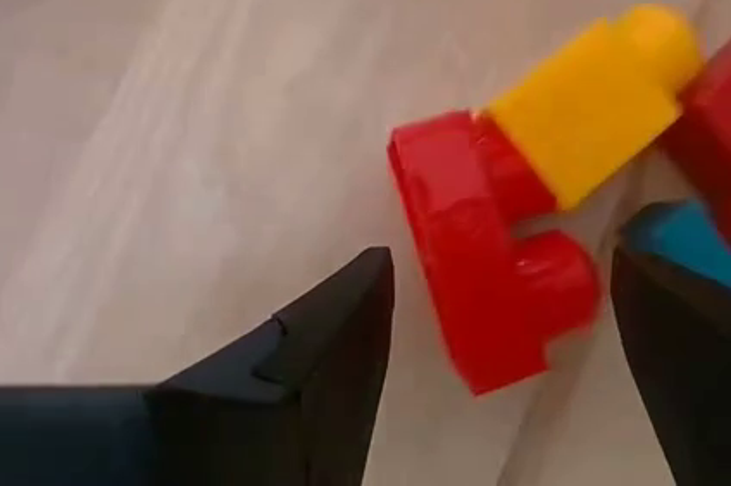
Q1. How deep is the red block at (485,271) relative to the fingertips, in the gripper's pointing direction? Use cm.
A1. 1.8 cm

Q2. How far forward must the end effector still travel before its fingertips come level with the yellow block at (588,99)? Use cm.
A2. 3.5 cm

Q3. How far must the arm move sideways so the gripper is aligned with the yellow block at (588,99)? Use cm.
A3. 2.4 cm to the right

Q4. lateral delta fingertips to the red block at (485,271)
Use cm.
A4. 0.1 cm to the left

